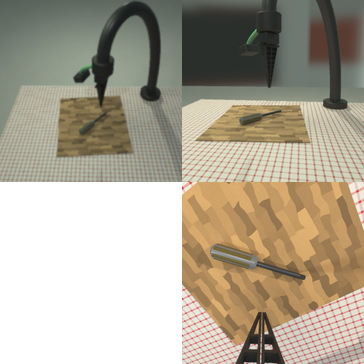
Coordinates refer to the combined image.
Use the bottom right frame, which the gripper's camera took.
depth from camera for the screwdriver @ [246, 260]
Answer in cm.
Roughly 17.7 cm
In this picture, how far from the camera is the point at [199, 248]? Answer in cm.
Roughly 19.0 cm
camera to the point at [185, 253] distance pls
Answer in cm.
Roughly 19.1 cm
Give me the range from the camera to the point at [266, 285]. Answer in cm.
Roughly 21.6 cm
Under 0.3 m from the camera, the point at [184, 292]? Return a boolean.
True
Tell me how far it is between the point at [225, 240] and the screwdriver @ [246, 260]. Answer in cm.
Roughly 4.9 cm
